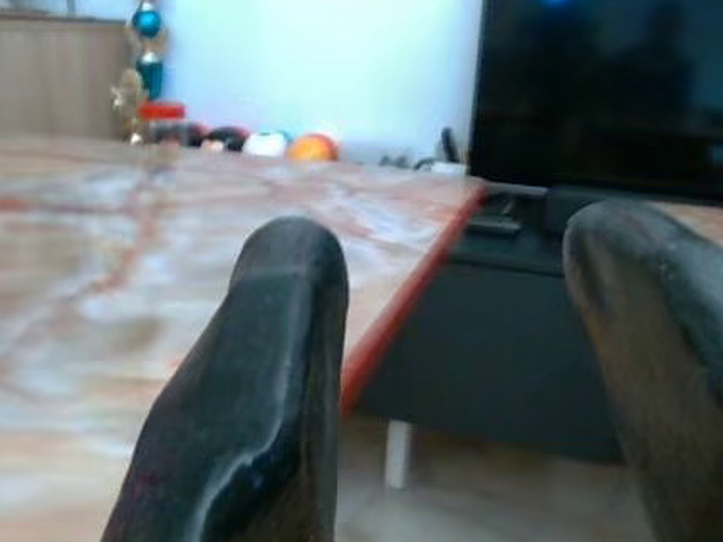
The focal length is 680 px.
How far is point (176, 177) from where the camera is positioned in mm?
743

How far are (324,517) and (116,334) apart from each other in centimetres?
33.2

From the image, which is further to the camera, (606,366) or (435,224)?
(435,224)

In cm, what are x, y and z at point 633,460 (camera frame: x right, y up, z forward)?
(3.4, -2.4, 8.3)

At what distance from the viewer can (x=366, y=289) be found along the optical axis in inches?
17.65

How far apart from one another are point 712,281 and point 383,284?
1.289 feet

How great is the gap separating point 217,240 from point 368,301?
0.533 ft

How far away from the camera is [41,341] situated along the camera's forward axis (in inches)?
14.19

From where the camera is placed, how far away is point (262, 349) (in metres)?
0.07

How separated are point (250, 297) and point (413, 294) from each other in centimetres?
40.0

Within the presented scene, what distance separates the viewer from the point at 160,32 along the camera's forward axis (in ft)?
5.14

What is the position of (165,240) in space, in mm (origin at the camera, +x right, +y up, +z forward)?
(-151, 23, 529)

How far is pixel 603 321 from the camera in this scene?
90 millimetres

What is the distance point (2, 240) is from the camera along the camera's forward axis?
0.51 m

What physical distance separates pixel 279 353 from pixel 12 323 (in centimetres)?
36.7

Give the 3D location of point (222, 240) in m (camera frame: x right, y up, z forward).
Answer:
(-0.108, 0.024, 0.535)

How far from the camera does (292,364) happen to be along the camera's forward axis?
2.50 inches

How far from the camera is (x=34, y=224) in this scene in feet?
1.81

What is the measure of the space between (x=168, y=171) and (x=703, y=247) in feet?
2.45
